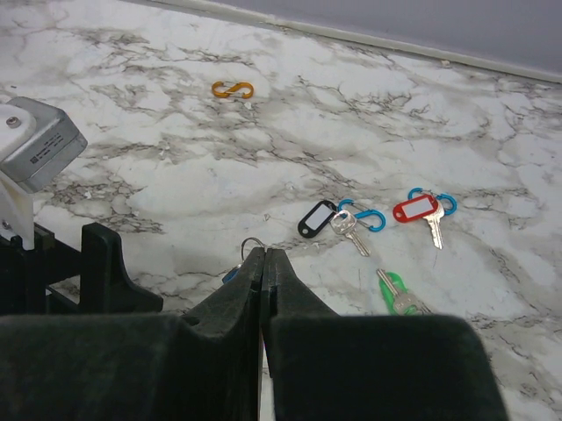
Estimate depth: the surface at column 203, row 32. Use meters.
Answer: about 0.473 meters
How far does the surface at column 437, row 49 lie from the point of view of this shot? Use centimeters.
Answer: about 50.1 centimeters
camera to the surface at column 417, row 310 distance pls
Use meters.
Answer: about 0.318 meters
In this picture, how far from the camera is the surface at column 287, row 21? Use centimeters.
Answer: about 49.9 centimeters
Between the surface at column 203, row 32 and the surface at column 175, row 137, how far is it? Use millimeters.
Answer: about 181 millimeters
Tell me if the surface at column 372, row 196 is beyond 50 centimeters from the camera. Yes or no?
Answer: no
